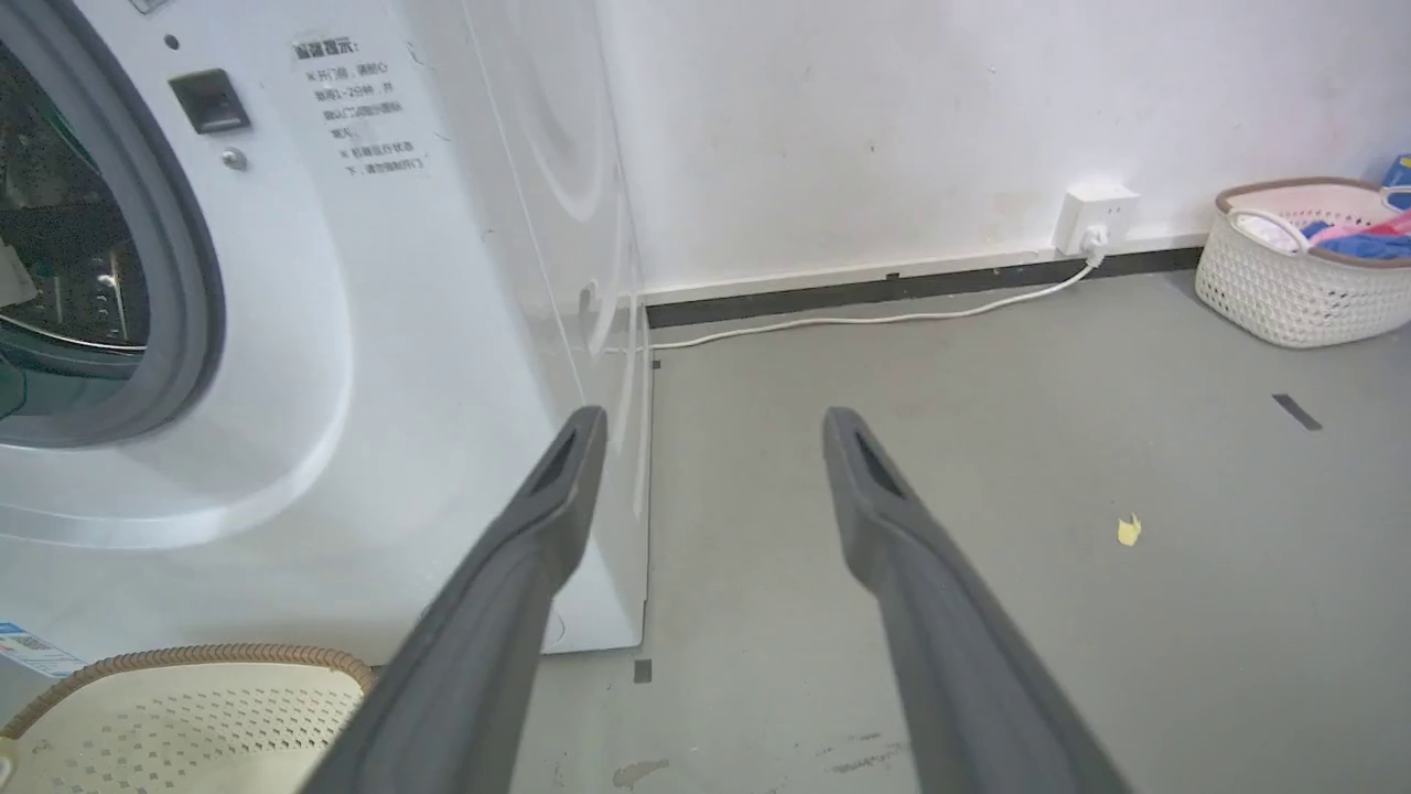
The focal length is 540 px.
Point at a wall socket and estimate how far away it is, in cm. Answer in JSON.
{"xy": [1099, 205], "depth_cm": 76.3}
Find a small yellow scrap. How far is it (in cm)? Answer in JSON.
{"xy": [1129, 527], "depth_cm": 54.9}
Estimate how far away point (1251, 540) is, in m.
0.523
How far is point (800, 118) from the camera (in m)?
0.702
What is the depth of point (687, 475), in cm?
66.0
